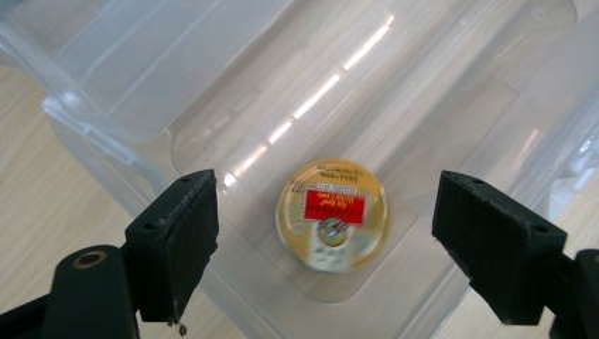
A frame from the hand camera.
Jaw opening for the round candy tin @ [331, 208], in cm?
6.7 cm
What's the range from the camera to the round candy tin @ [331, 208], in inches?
7.4 in
